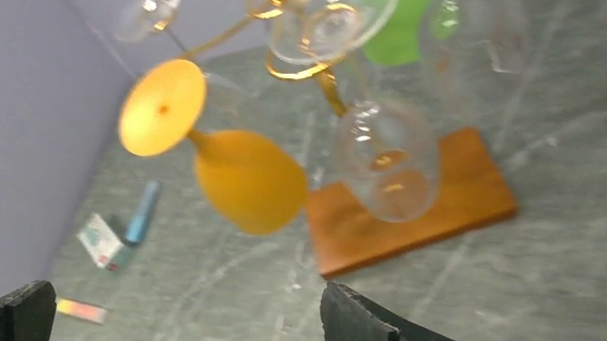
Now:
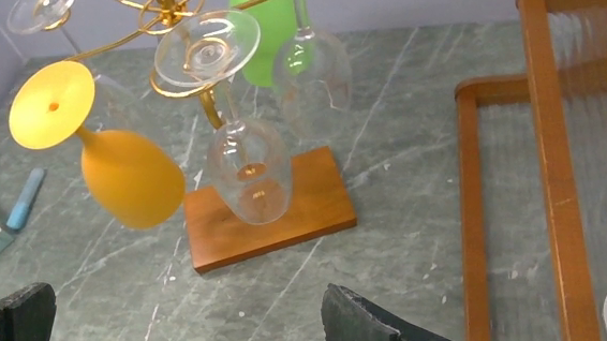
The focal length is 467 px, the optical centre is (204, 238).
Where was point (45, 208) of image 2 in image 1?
[162, 220]
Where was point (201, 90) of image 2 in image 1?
[324, 70]
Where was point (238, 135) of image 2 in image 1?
[371, 119]
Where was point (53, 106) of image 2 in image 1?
[162, 109]
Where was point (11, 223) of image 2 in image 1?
[130, 237]
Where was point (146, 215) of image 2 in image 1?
[266, 219]
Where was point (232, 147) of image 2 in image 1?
[363, 133]
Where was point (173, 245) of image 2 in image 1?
[294, 250]
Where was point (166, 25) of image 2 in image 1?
[278, 6]
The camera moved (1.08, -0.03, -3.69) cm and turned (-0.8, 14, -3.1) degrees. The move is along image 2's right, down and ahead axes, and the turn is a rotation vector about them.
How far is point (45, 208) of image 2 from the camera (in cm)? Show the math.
Same point in image 1: (162, 220)
Lens distortion: small
Without the rotation = (162, 220) rotated by (0.8, -14, 3.1) degrees = (43, 207)
Disparity in x = 43 − 45 = -2 px, too small to triangulate
Depth by eye ≈ 77.5 cm
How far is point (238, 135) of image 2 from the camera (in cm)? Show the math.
Same point in image 1: (371, 119)
Lens distortion: small
Without the rotation = (371, 119) rotated by (0.8, -14, 3.1) degrees = (257, 125)
Disparity in x = 257 − 238 = 19 px
Pixels from centre = 257 − 204 = 53 px
Depth = (focal length × move right − pixels from centre × move ahead) ÷ disparity = (467 × 1.08 − 53 × (-3.69)) ÷ 19 = (504.36 − (-195.57)) ÷ 19 = 699.93 ÷ 19 = 36.8 cm
